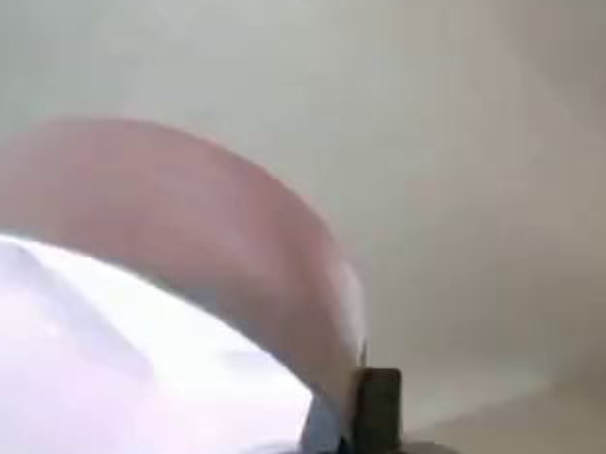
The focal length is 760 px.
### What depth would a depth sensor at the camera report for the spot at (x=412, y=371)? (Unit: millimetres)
566 mm

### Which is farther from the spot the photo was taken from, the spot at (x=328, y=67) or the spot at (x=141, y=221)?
the spot at (x=328, y=67)

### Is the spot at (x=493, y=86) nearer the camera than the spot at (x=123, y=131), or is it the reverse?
the spot at (x=123, y=131)

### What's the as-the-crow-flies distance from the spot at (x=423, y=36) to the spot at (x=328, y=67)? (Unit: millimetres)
44 mm

